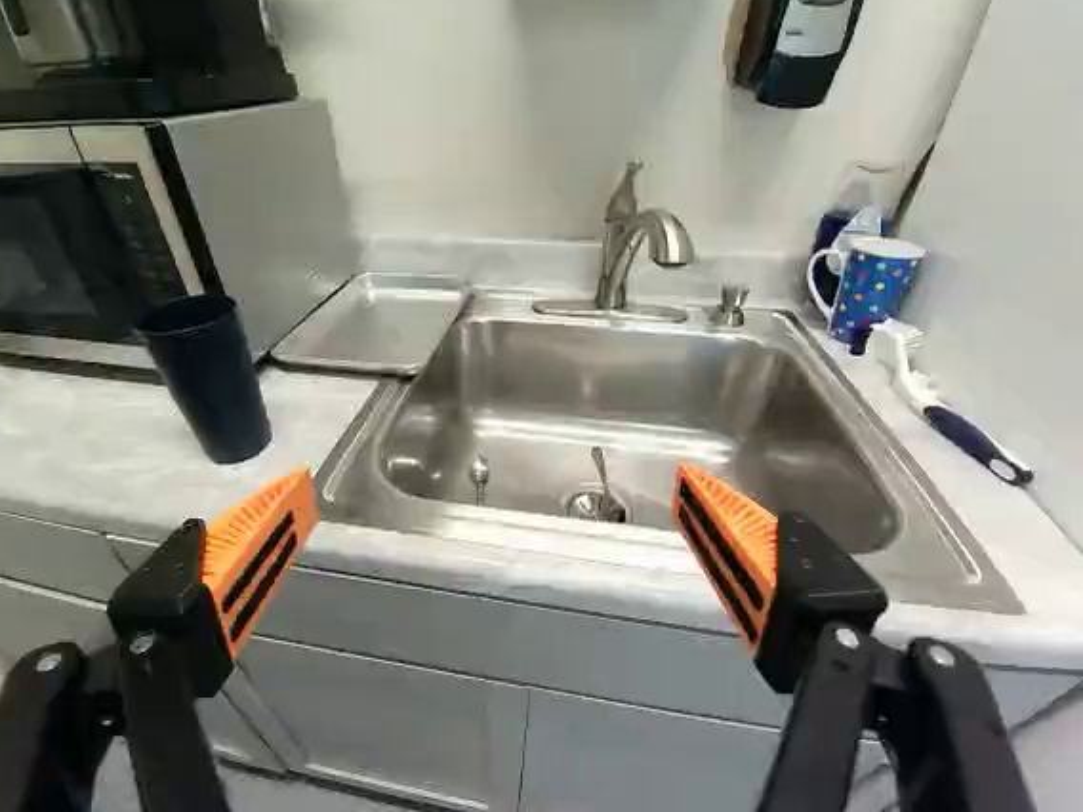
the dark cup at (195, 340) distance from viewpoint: 41.0 cm.
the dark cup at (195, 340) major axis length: 17.8 cm.
